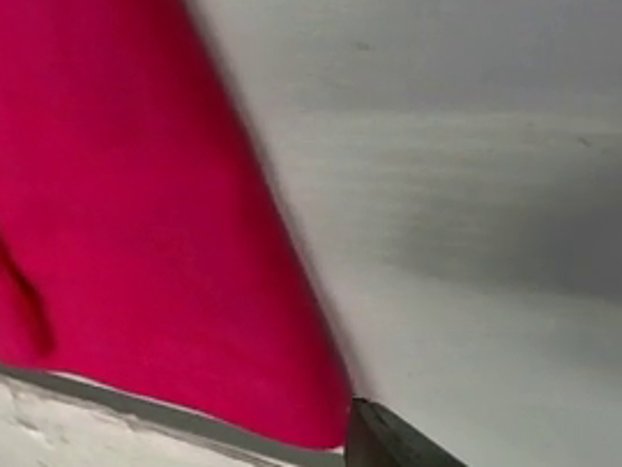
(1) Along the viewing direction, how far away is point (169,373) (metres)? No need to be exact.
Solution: Around 0.23 m
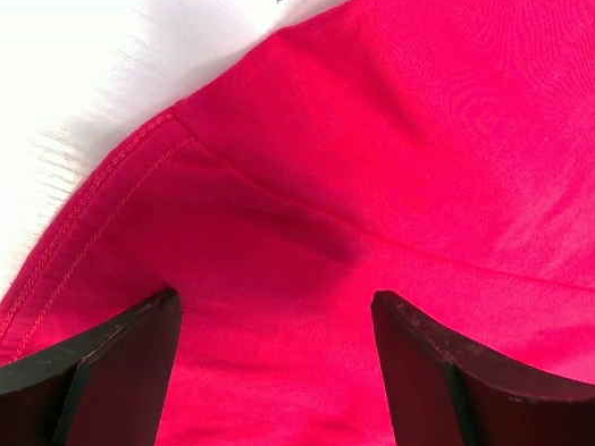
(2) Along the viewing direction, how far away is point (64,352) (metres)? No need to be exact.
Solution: Around 0.09 m
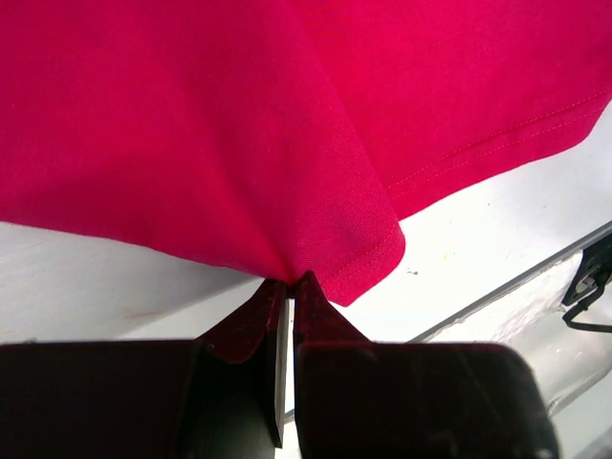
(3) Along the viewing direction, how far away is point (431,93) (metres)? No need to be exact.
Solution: Around 0.14 m
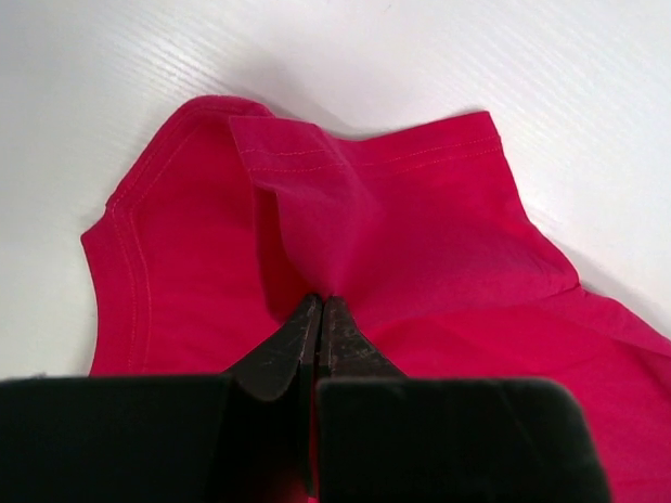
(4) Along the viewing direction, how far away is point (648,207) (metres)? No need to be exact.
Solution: Around 0.27 m
